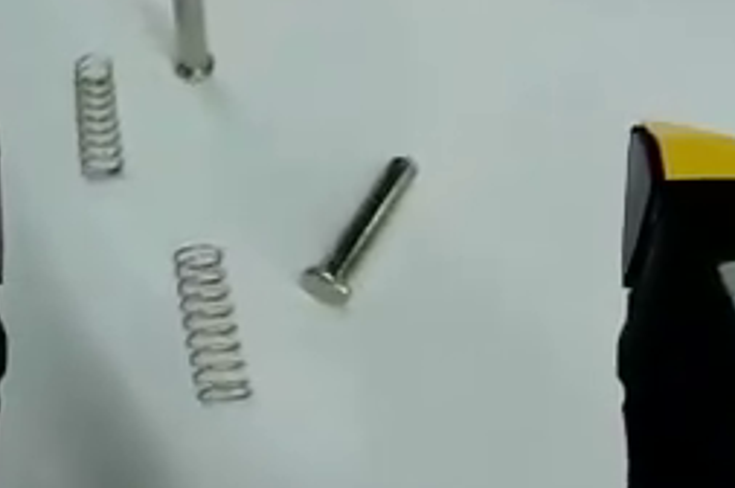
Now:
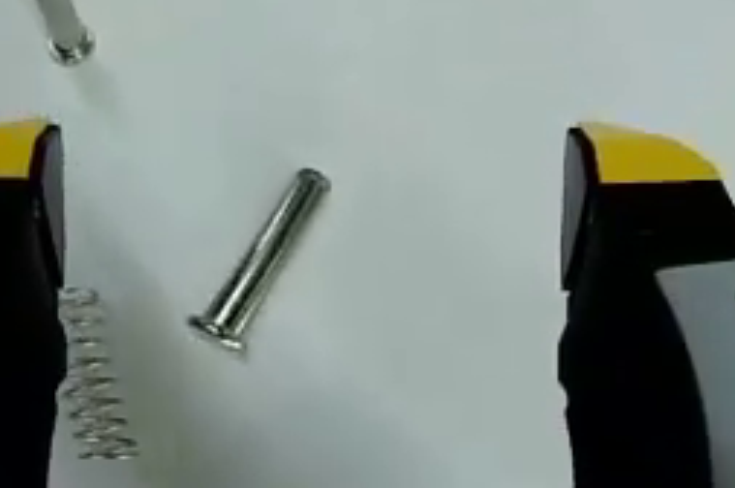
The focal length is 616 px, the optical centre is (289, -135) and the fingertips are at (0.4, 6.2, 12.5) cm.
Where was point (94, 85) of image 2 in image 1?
[216, 98]
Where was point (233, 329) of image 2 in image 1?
[341, 278]
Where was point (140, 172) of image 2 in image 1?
[259, 161]
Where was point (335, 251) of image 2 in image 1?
[424, 221]
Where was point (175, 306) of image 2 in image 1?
[291, 262]
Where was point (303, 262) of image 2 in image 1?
[398, 228]
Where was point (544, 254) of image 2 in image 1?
[608, 255]
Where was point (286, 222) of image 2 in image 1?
[382, 195]
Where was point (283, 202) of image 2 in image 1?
[380, 181]
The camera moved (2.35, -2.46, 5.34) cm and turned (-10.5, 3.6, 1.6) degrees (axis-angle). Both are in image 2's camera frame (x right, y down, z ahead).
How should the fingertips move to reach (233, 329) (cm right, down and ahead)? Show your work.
Match in image 1: (341, 278)
Lens distortion: too large to triangulate
Depth ≈ 13.1 cm
Right of the camera ≈ -1.5 cm
Down from the camera ≈ 12.6 cm
Offset = (right, down, depth) - fingertips = (-1.5, 12.6, 13.1) - (0.4, 6.2, 12.5) = (-1.9, 6.4, 0.6) cm
Would the fingertips close on that exact spot? no
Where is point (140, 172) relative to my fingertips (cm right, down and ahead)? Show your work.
Match in image 1: (259, 161)
Lens distortion: significant, but it mostly cancels in the depth
Corrected for the turn = (259, 161) rotated by (10.5, -3.6, -1.6) degrees = (230, 34)
Shift in y = 34 - 172 = -138 px
Pixels from centre = 34 - (-135) = 169 px
Depth = (focal length × move down - pixels from centre × move ahead) / shift = (616 × (-2.46) - 169 × 5.34) / (-138) = (-1515.36 - 902.46) / (-138) = -2417.82 / (-138) = 17.5 cm
Right of the camera ≈ -4.7 cm
Down from the camera ≈ 9.8 cm
Offset = (right, down, depth) - fingertips = (-4.7, 9.8, 17.5) - (0.4, 6.2, 12.5) = (-5.1, 3.6, 5.0) cm
Would the fingertips close on that exact spot? no
